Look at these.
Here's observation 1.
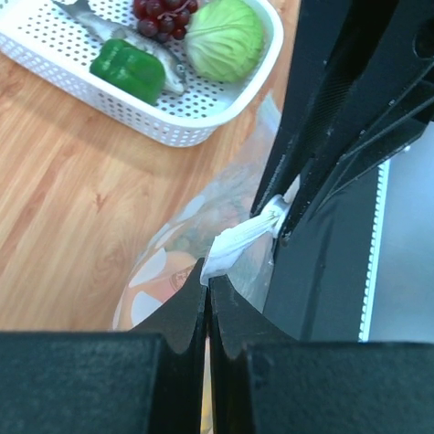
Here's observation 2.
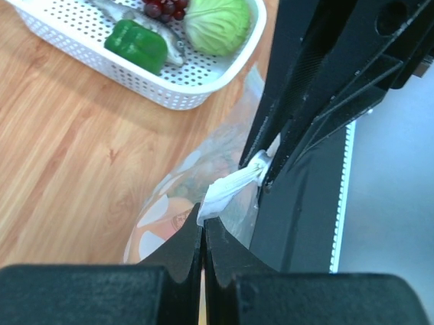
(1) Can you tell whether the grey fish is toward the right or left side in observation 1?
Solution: left
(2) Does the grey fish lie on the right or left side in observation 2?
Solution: left
